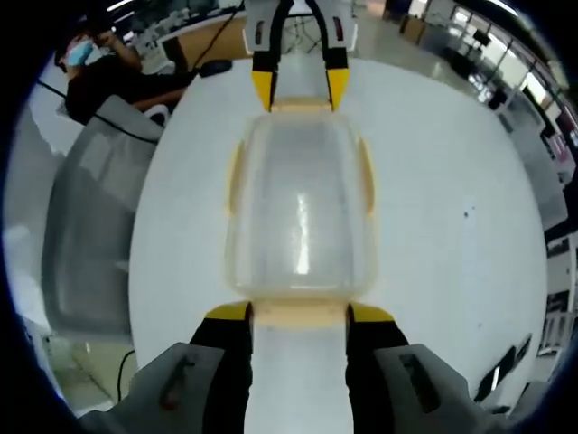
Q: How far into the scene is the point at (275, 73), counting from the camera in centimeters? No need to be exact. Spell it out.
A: fifteen centimetres
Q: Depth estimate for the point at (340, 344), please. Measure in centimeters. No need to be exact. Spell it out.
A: nineteen centimetres
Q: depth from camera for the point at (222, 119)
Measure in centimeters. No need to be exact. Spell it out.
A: thirty-one centimetres
